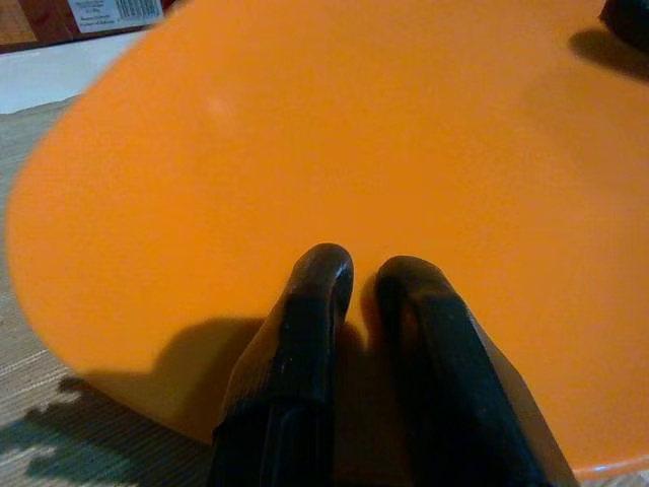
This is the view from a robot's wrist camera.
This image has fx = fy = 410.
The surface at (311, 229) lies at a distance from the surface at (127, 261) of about 56 millimetres.
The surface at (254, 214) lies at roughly 129 millimetres from the camera.
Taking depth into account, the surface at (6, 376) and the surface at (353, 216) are 99 millimetres apart.
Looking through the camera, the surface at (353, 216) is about 124 millimetres away.
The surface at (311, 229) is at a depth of 122 millimetres.
